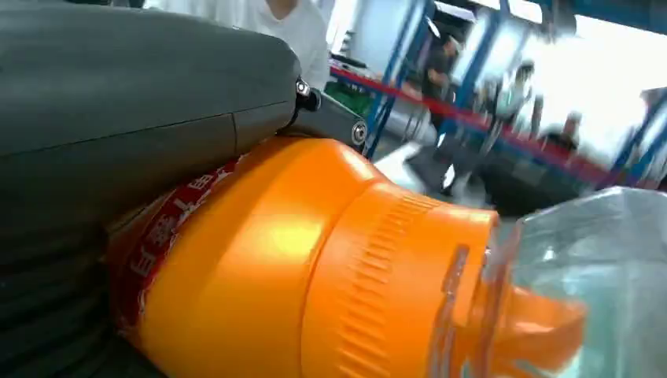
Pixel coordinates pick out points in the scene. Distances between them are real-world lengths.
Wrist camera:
how far pixel [344, 90] from pixel [464, 194]
Answer: 1.88 meters
Which lies at the greater depth: pixel [464, 194] or pixel [344, 90]?
Answer: pixel [344, 90]
